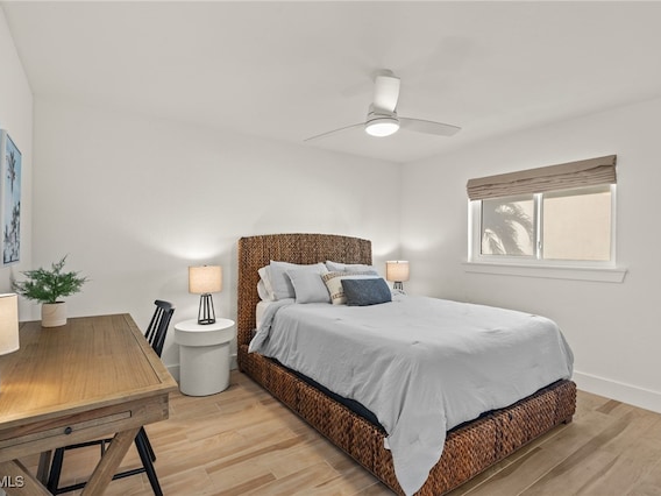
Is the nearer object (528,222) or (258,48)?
(258,48)

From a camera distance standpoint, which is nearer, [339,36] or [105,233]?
[339,36]

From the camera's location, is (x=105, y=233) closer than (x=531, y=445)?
No

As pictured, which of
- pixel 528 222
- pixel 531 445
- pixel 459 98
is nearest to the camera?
pixel 531 445

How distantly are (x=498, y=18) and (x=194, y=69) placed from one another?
1.86 meters

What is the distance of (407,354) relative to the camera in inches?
79.4

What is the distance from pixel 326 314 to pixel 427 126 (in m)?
1.62

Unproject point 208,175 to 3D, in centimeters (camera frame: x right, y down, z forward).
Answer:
(-125, -74, 373)

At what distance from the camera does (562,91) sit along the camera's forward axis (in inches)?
114

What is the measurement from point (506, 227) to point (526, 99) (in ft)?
5.36

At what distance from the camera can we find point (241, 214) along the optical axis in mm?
3940

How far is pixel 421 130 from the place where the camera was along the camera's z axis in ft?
9.20

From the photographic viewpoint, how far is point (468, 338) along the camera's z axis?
2265 mm

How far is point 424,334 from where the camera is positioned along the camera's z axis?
2.29m

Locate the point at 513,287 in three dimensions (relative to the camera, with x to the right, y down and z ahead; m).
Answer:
(1.94, 0.41, 4.01)

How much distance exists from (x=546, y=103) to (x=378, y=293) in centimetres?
213

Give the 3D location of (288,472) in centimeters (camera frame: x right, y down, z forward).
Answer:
(-25, 131, 215)

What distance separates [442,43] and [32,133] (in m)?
3.12

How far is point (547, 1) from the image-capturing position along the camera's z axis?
6.03 ft

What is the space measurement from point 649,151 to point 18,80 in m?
4.69

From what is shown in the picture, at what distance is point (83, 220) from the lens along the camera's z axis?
3.09 m

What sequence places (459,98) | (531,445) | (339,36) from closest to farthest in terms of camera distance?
(339,36), (531,445), (459,98)

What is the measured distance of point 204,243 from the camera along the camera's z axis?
3.69 m
